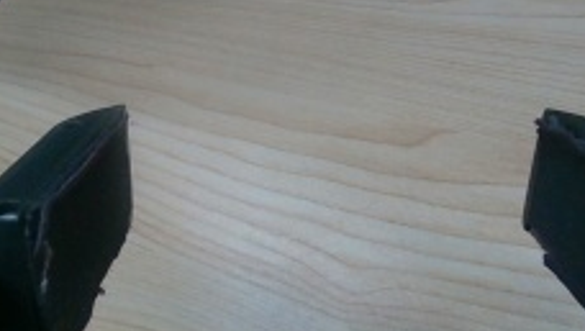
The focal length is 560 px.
> Would you say pixel <570, 165> is behind pixel <14, 203>, depth-wise, from the camera's view?
Yes.
> How far apart are pixel <14, 203> and pixel <114, 278> in real space, point to point?
approx 11.8 centimetres
> Which one is deeper in the image, pixel <114, 278> or pixel <422, 134>?
Pixel <422, 134> is more distant.
> When you look at this photo, can you tell me which of the two, pixel <322, 247> or pixel <322, 11>, is positioned farther away from the camera that took it?
That's pixel <322, 11>.
> Work out how far pixel <229, 144> is from the camera's viewpoint.
It's about 21.3 centimetres away.
